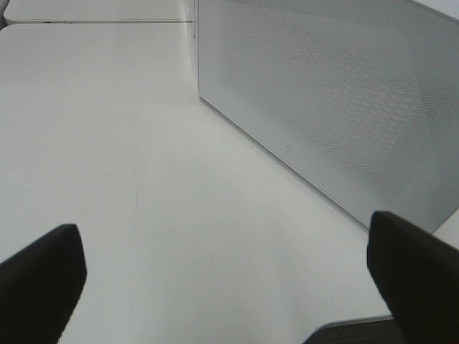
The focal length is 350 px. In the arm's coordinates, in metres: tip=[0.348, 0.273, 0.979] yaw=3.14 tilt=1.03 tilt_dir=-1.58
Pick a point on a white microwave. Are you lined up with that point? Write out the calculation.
White microwave: at (343, 85)
Spot straight below the gripper: below the image
Gap right in the image ≈ 0.111 m
Gap up in the image ≈ 0.204 m
Image right, in the arm's axes = (cos(yaw), sin(yaw)) = (cos(3.14), sin(3.14)) = (-1.000, 0.002)
Image up, in the arm's axes = (-sin(yaw), cos(yaw)) = (-0.002, -1.000)
Move = gap right × image right + gap up × image up = 0.111 × (-1.000, 0.002) + 0.204 × (-0.002, -1.000) = (-0.111, -0.204) m
Goal = tip + move = (0.348, 0.273) + (-0.111, -0.204) = (0.237, 0.069) m
Distance to move = √((-0.111)² + (-0.204)²) = 0.232 m
Lined up (within 0.02 m)? 0.232 ≥ 0.02, so no
